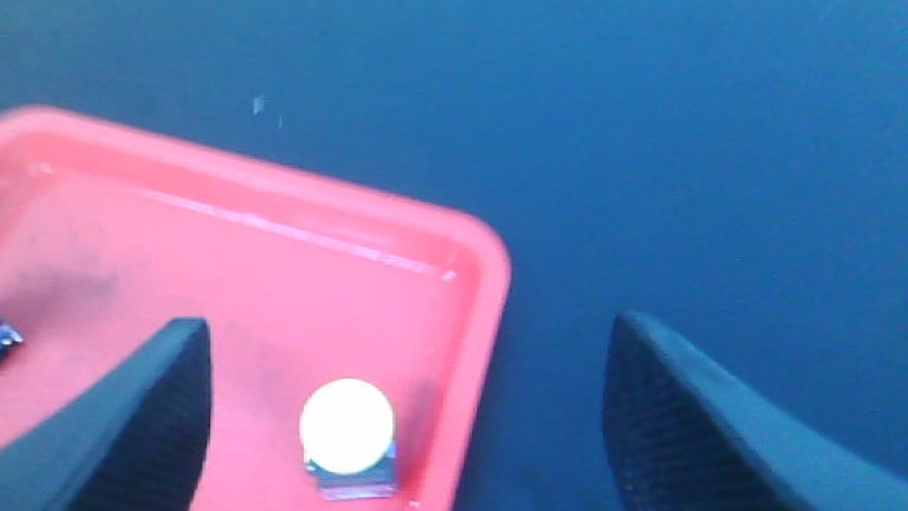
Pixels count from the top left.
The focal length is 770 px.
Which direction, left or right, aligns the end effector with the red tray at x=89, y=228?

Left

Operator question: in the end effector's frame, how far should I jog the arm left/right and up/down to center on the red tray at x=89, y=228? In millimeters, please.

191 mm left; 128 mm down

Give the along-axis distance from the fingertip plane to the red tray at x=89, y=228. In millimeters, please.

333 mm

